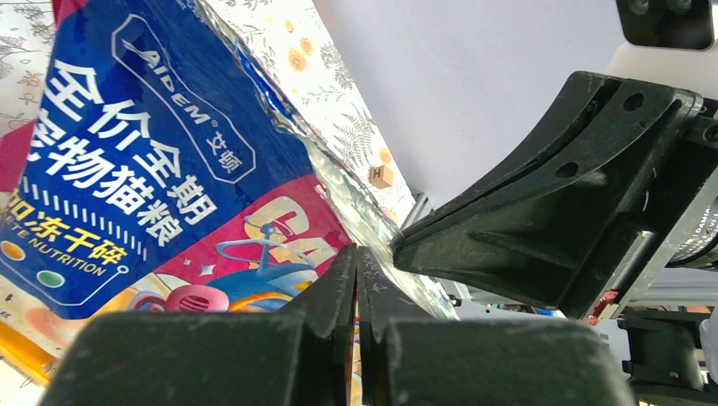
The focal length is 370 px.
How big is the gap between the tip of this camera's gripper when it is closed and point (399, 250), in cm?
2.1

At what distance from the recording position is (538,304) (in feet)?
0.545

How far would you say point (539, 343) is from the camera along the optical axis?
0.105 feet

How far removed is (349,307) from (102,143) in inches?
5.20

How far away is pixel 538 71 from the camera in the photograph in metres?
0.559

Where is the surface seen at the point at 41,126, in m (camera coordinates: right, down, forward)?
(-0.122, -0.031, 0.138)

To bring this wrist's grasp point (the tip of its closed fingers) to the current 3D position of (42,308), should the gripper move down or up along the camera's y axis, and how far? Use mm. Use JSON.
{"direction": "down", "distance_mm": 33}

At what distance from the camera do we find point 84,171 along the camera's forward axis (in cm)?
15.1

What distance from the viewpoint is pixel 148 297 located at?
19.2cm

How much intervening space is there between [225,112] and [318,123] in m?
0.444

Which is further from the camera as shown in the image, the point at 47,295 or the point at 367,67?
the point at 367,67

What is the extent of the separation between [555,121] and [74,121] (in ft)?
0.655

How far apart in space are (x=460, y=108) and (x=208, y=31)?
595 mm

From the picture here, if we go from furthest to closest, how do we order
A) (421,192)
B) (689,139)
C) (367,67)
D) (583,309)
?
1. (421,192)
2. (367,67)
3. (583,309)
4. (689,139)

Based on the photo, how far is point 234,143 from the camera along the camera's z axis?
14.6 centimetres

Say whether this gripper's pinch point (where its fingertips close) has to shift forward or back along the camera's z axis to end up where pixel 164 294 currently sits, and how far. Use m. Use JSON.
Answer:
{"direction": "forward", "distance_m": 0.040}

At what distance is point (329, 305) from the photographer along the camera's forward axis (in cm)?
8.3

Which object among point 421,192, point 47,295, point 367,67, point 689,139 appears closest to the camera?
point 689,139

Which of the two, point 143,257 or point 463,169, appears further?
point 463,169

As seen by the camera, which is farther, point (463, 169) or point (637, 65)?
point (463, 169)

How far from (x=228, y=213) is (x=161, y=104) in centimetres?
5.3

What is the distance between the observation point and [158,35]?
0.129 meters

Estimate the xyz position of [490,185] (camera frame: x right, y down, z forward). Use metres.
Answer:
(0.058, -0.009, 0.161)

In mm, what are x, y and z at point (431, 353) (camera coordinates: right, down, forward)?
(6, 13, 31)

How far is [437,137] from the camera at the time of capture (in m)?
0.704

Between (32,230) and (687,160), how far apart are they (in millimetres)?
270

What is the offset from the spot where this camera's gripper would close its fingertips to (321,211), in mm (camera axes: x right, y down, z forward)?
(-14, -17, 2)
